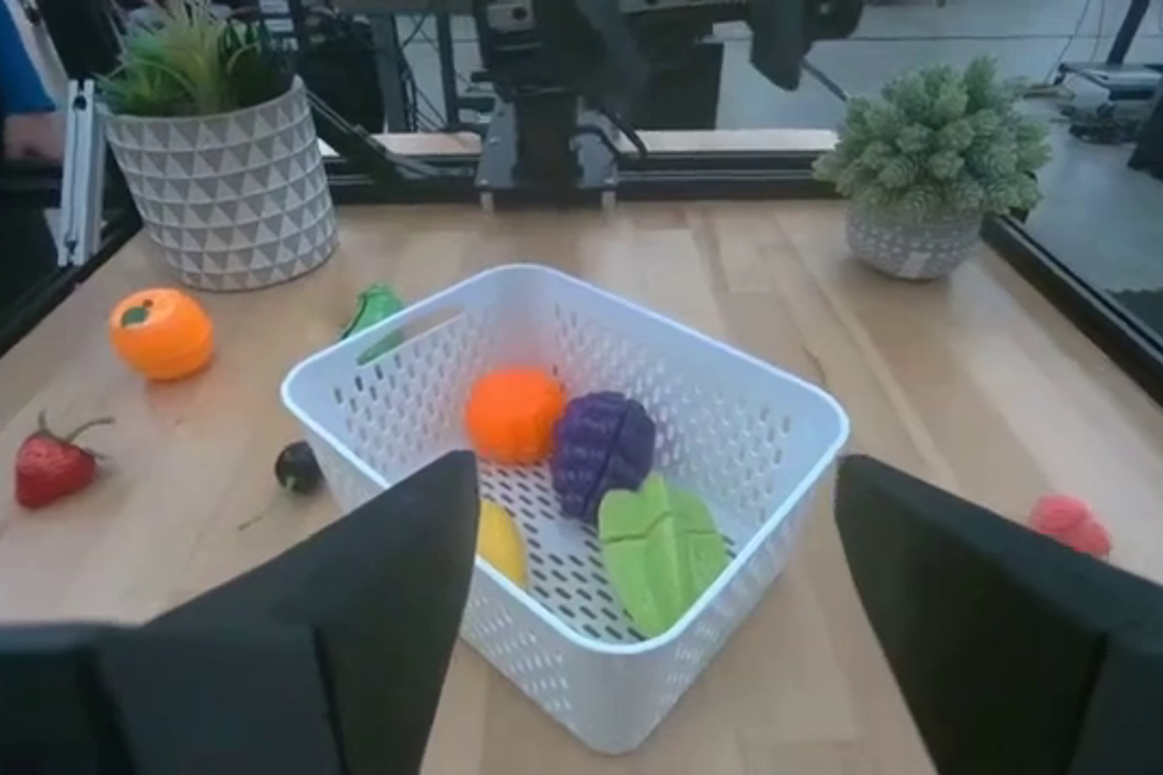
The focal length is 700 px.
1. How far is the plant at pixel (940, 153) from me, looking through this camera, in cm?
I'd say 45.1 centimetres.
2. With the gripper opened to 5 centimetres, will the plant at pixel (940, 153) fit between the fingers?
no
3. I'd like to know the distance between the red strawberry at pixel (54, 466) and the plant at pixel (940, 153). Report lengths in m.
0.538 metres
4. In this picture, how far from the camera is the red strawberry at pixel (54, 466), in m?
The depth is 0.337 metres.
